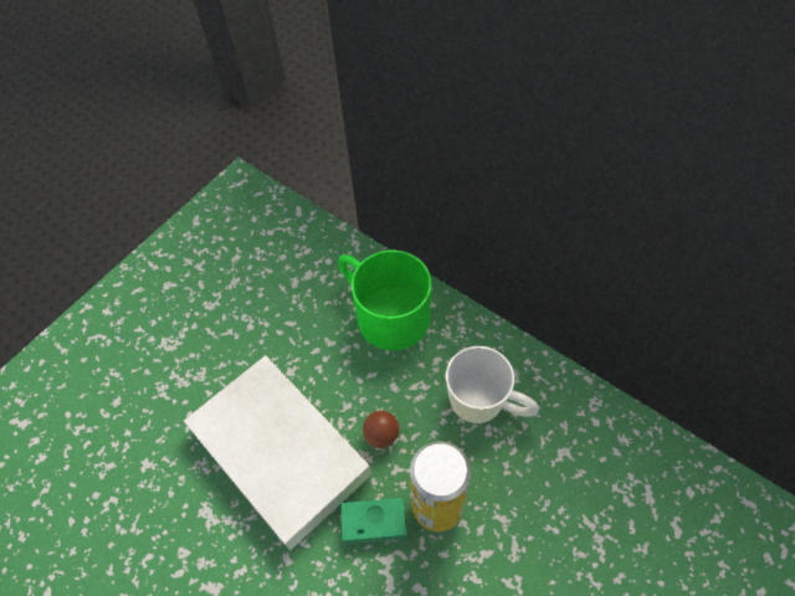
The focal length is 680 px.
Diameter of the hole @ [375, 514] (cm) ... 1.9 centimetres
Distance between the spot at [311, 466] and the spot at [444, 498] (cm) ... 17.4 centimetres
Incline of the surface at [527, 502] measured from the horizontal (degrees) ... 0°
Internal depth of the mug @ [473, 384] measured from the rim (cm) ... 5.7 centimetres
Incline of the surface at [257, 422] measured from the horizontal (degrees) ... 0°
